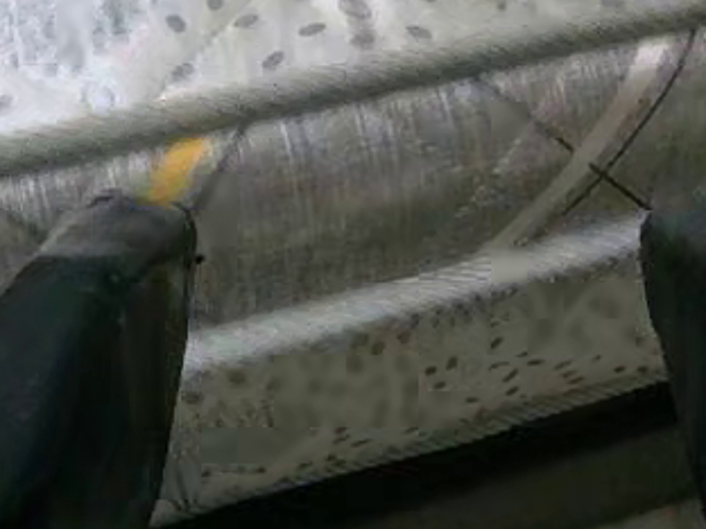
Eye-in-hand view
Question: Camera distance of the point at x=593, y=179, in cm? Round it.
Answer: About 29 centimetres.

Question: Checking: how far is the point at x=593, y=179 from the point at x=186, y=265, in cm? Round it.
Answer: Roughly 22 centimetres in a straight line.

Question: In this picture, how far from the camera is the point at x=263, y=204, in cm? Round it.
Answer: I'd estimate 26 centimetres.

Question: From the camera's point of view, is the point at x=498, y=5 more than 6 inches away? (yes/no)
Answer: yes

